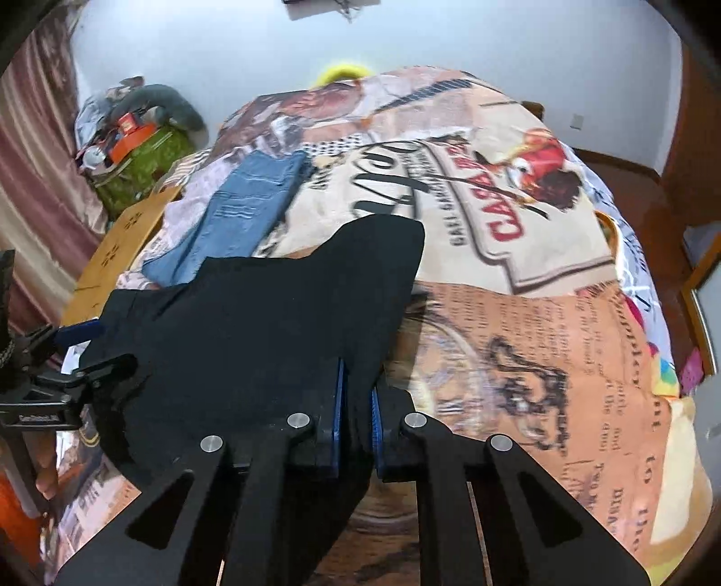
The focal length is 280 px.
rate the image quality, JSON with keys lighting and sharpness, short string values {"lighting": "adequate indoor light", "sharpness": "a bit soft"}
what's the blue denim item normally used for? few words wearing as clothing
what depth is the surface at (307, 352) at 13.4 centimetres
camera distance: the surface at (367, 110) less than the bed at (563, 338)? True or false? false
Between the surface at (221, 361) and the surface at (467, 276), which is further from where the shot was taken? the surface at (467, 276)
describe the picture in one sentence A black gripper holds up a piece of black fabric over a bed with a printed cover, with blue denim lying behind it and a pale wall in the background.
